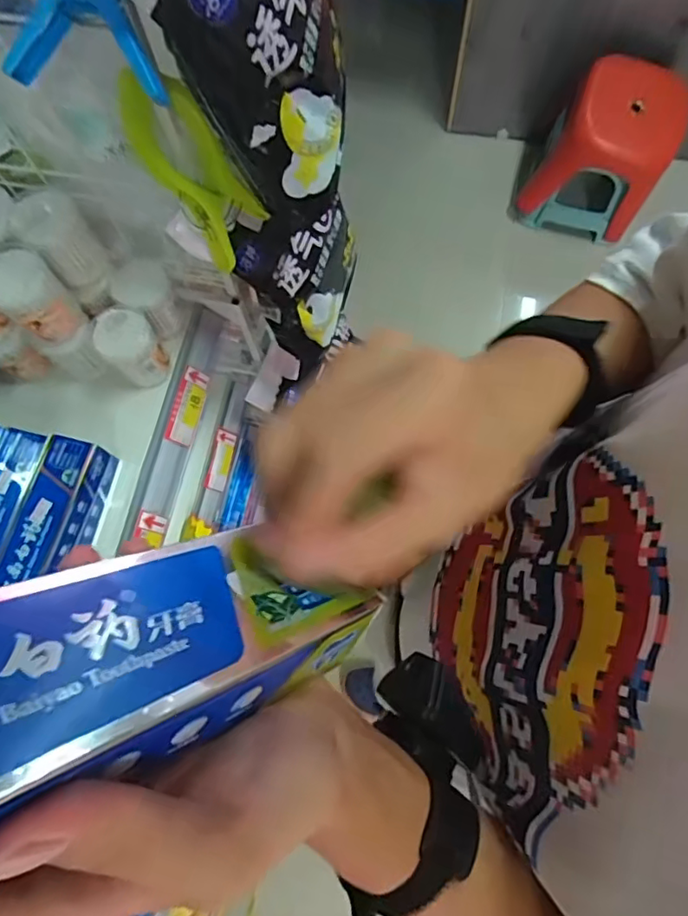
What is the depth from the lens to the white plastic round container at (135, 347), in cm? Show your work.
Edge pixels: (105, 310), (155, 386)
Real size parallel to the image plane ≈ 9.5 cm
Size in the image = √((155 − 105)² + (386 − 310)²) = 91 px
Focal length ≈ 560 px
Distance = focal length × real size ÷ size in the image = 560 × 9.5 ÷ 91 = 58.5 cm
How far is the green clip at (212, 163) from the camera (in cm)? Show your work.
Edge pixels: (118, 74), (235, 259)
Real size parallel to the image plane ≈ 17.5 cm
Size in the image = √((235 − 118)² + (259 − 74)²) = 219 px
Distance = focal length × real size ÷ size in the image = 560 × 17.5 ÷ 219 = 44.7 cm
